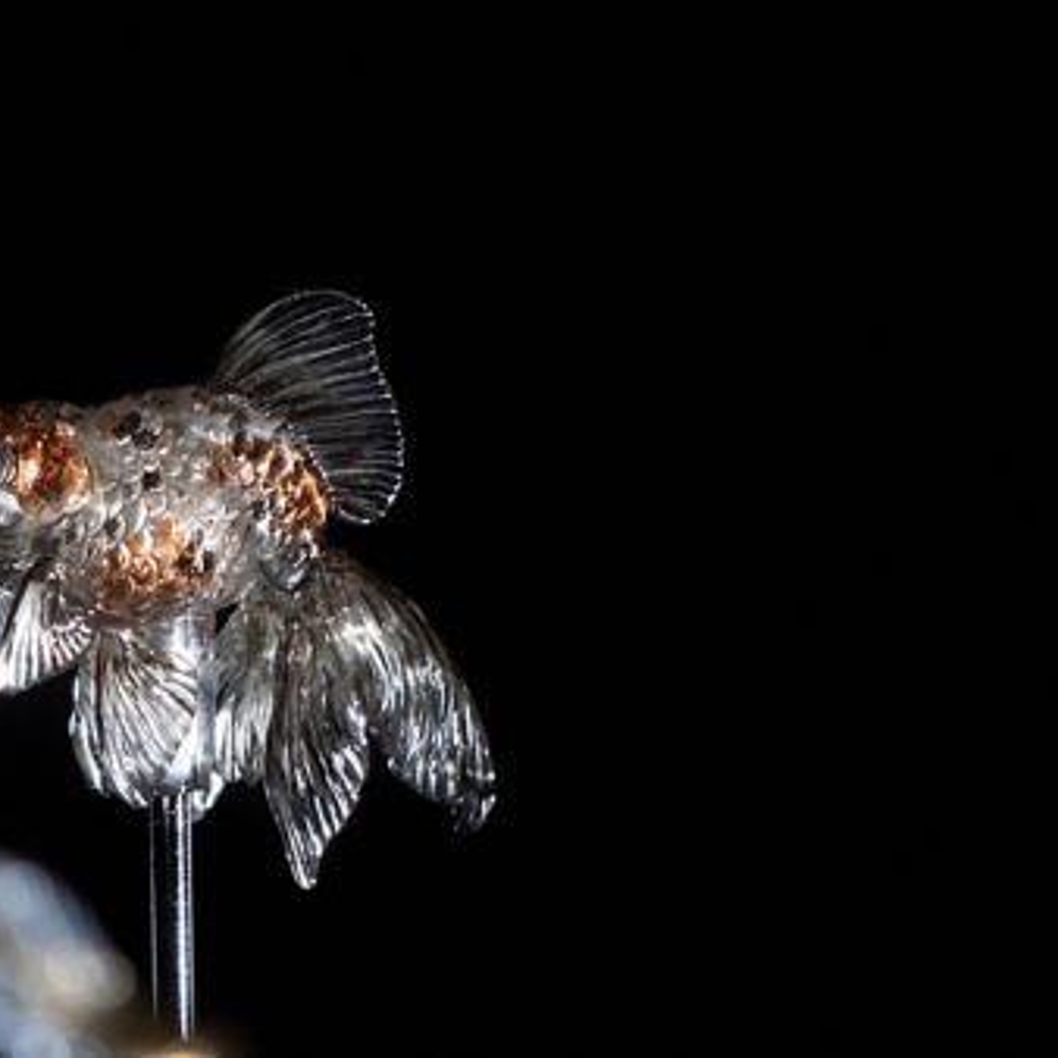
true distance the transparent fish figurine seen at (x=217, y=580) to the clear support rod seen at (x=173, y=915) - 6.0 centimeters
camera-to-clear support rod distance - 59.3 centimeters
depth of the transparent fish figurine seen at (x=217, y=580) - 56.2 centimeters
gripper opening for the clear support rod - 0.6 centimeters
